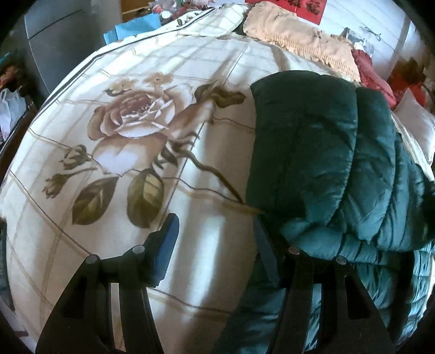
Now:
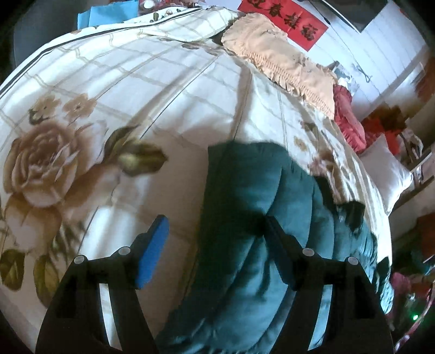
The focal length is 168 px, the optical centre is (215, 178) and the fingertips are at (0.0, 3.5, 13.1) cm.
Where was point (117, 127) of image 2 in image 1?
[199, 85]
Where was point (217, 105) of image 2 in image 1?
[266, 70]
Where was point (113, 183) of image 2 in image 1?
[212, 109]
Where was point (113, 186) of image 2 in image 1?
[212, 111]
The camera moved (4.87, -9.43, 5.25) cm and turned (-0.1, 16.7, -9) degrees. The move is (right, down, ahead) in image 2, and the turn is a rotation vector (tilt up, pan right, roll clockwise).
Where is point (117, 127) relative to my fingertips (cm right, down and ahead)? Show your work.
In image 1: (199, 85)
Lens distortion: too large to triangulate
Depth ≈ 16.9 cm
Right of the camera ≈ -11.7 cm
Down from the camera ≈ -6.0 cm
Offset = (right, down, depth) - fingertips = (-11.7, -6.0, 16.9) - (0.0, 3.5, 13.1) = (-11.7, -9.5, 3.8) cm
Between the fingers? no
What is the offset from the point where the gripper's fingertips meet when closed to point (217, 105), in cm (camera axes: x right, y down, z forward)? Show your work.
In image 1: (266, 70)
Lens distortion: too large to triangulate
Depth ≈ 25.6 cm
Right of the camera ≈ 0.4 cm
Down from the camera ≈ -11.8 cm
Offset = (right, down, depth) - fingertips = (0.4, -11.8, 25.6) - (0.0, 3.5, 13.1) = (0.4, -15.3, 12.5) cm
Between the fingers? no
